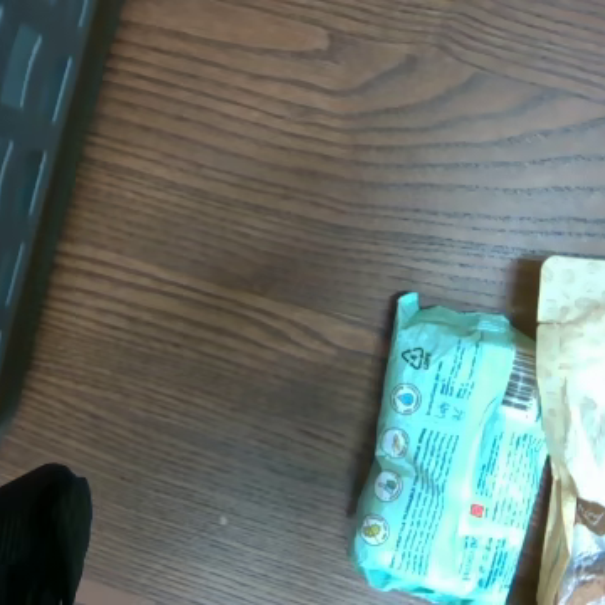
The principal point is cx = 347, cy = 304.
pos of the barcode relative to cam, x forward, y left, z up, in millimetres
(227, -71, -40)
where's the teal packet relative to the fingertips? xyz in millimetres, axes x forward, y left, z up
(131, -44, -43)
